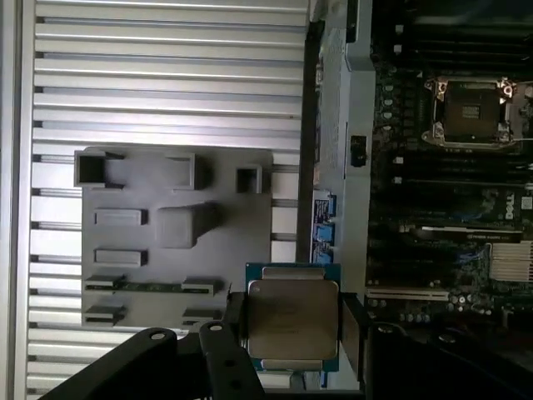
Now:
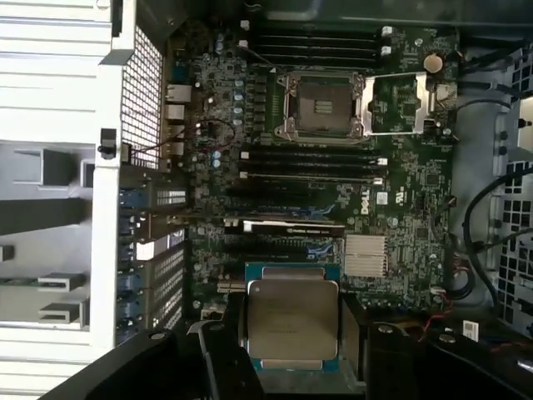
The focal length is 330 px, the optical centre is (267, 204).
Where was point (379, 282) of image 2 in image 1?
[523, 287]
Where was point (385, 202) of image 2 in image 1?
[529, 207]
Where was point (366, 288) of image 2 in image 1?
[509, 293]
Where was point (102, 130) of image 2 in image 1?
[352, 137]
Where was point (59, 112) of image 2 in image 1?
[194, 115]
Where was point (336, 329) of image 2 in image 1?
on the gripper
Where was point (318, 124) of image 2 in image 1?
[465, 129]
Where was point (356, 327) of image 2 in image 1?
on the gripper
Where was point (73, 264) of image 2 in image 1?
[209, 270]
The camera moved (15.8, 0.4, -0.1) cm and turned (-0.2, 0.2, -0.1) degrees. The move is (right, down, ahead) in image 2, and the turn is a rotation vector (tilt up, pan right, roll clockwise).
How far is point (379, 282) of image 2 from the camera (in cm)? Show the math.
In image 1: (523, 287)
Lens distortion: small
Without the rotation = (523, 287) rotated by (0.2, -0.2, 0.1) degrees = (521, 286)
Disparity in x = 521 − 379 = 142 px
Pixels from centre = 521 − 267 = 254 px
Depth = (focal length × move right − pixels from centre × move ahead) ÷ disparity = (330 × 15.8 − 254 × (-0.1)) ÷ 142 = (5214 − (-25.4)) ÷ 142 = 5239.4 ÷ 142 = 36.9 cm
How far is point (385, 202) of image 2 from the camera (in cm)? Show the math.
In image 1: (529, 207)
Lens distortion: small
Without the rotation = (529, 207) rotated by (0.2, -0.2, 0.1) degrees = (527, 206)
Disparity in x = 527 − 385 = 142 px
Pixels from centre = 527 − 267 = 260 px
Depth = (focal length × move right − pixels from centre × move ahead) ÷ disparity = (330 × 15.8 − 260 × (-0.1)) ÷ 142 = (5214 − (-26)) ÷ 142 = 5240 ÷ 142 = 36.9 cm
